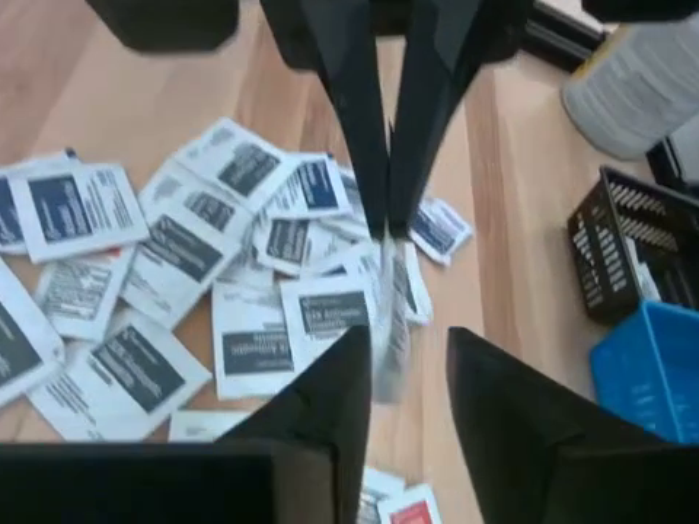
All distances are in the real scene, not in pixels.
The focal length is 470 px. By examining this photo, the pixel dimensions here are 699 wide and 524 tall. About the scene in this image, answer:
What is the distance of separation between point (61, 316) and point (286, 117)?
178 mm

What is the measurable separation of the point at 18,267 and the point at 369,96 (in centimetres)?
18.0

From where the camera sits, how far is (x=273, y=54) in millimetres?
334

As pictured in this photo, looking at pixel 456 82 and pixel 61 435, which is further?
pixel 61 435

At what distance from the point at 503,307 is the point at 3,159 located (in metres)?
0.29

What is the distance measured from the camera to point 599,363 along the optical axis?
30.3 centimetres

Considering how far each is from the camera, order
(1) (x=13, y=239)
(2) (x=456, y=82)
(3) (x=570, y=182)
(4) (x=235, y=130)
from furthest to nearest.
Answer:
(3) (x=570, y=182) > (4) (x=235, y=130) > (1) (x=13, y=239) > (2) (x=456, y=82)

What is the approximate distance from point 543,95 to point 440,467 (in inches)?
14.58

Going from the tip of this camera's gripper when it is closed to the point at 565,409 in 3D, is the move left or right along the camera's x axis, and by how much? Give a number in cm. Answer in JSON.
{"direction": "right", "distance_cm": 1.7}

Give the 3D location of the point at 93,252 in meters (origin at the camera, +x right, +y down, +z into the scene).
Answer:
(-0.118, -0.004, 0.223)

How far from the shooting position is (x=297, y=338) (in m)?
0.24

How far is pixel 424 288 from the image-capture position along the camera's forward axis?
0.931ft

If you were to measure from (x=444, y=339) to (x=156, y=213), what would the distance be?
17.2cm

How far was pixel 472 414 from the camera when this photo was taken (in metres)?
0.09

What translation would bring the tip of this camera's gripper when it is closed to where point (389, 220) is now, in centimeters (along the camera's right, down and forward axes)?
(-0.4, -2.9, 1.4)

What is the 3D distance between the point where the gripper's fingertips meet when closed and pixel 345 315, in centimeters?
14.9

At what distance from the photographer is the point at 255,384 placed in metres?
0.22

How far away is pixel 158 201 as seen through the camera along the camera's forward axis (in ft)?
0.81

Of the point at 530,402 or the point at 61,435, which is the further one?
the point at 61,435

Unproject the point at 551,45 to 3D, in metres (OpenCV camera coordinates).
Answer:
(0.207, -0.221, 0.477)

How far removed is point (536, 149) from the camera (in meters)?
0.41

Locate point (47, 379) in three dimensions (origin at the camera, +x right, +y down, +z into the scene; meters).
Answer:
(-0.121, 0.047, 0.194)

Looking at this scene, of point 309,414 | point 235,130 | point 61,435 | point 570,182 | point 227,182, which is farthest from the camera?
point 570,182

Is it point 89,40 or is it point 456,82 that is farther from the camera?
point 89,40

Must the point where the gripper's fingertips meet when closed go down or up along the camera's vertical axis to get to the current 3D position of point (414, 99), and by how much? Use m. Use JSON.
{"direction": "up", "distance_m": 0.061}

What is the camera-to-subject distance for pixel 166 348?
0.22 metres

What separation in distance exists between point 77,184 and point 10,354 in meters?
0.09
